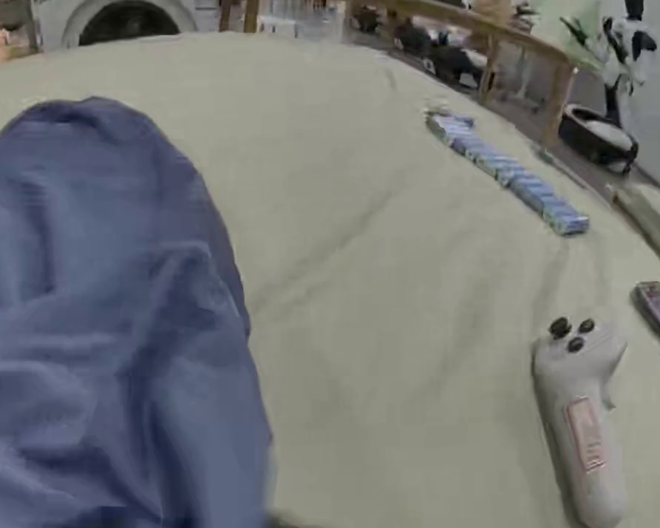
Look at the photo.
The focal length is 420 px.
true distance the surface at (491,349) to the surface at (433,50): 434.7 cm
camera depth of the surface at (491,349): 24.9 cm
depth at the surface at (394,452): 18.0 cm
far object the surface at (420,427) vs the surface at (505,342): the surface at (505,342)
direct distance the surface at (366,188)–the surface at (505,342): 17.4 cm
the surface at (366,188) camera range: 36.6 cm
